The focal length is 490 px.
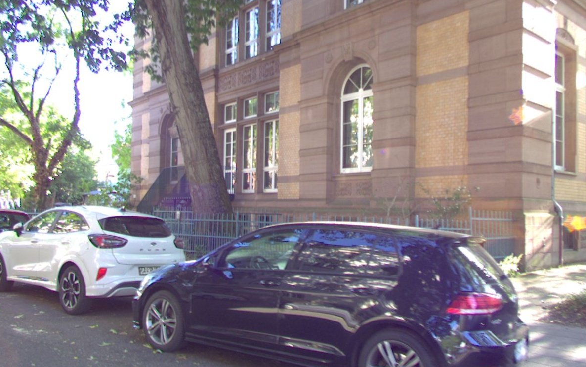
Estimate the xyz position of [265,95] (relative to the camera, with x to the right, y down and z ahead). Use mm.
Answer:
(-984, -3042, 17628)

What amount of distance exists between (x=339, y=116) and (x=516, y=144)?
5.33 metres

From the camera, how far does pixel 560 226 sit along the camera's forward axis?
11.3 meters

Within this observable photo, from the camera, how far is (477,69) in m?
11.3

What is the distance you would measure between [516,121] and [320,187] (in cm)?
569

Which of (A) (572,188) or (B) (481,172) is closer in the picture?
(B) (481,172)

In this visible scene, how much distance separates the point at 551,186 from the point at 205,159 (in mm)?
7948

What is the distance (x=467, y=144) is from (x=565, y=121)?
345cm

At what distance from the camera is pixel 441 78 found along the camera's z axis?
471 inches

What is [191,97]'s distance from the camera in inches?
471

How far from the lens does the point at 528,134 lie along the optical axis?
10576 millimetres

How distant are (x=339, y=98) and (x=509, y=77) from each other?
5067mm

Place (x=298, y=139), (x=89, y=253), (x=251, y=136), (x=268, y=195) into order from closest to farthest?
1. (x=89, y=253)
2. (x=298, y=139)
3. (x=268, y=195)
4. (x=251, y=136)

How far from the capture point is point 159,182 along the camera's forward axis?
1946 centimetres

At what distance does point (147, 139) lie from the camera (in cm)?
2391

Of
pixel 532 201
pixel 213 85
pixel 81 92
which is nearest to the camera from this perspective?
pixel 532 201

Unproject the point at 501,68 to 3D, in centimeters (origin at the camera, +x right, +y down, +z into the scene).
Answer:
(451, -242, 1090)

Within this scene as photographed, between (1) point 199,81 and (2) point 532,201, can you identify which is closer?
(2) point 532,201

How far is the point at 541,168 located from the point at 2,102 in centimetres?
2157

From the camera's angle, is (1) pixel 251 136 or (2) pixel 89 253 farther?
(1) pixel 251 136

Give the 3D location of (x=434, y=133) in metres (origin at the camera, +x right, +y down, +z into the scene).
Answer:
(3.40, -1.17, 12.03)

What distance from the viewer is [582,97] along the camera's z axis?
1308 centimetres

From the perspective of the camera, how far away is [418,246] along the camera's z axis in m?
4.00
